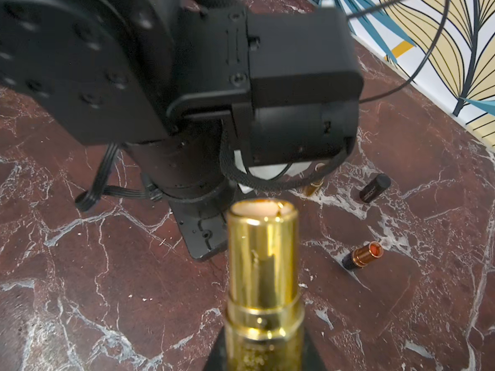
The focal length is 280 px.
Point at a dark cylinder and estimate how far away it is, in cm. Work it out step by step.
Location: (380, 183)
Endpoints: (362, 200), (387, 176)
Span in the image = √((387 - 362)² + (200 - 176)²) = 35 px
Real span ≈ 4.7 cm
Depth = focal length · real span / span in the image = 280 · 4.7 / 35 = 37.6 cm
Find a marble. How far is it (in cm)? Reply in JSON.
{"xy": [61, 308], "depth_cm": 28.7}
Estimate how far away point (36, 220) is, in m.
0.319
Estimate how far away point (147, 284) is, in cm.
30.8
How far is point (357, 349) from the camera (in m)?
0.313
